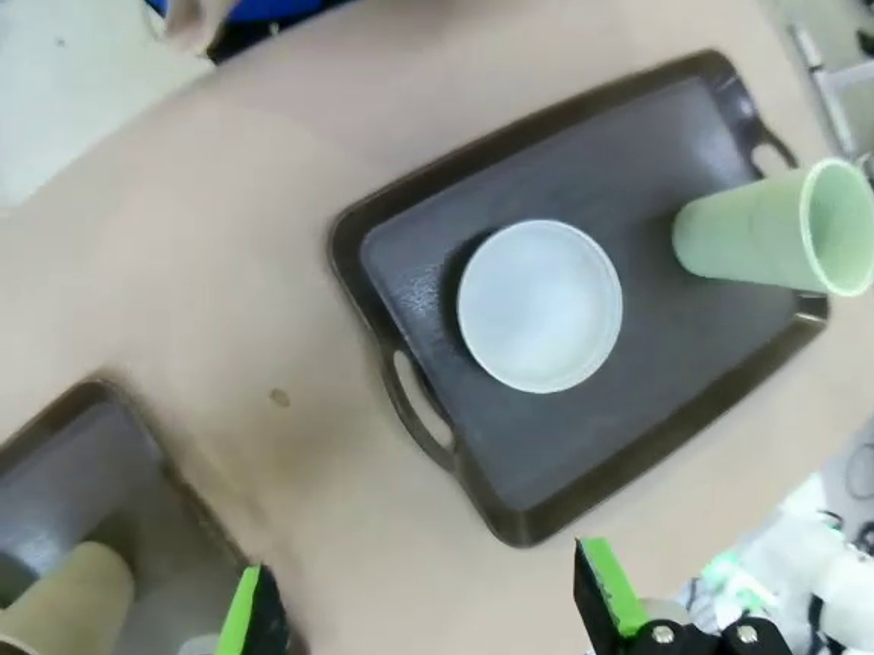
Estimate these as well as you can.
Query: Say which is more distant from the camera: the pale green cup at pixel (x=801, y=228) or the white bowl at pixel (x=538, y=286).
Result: That's the white bowl.
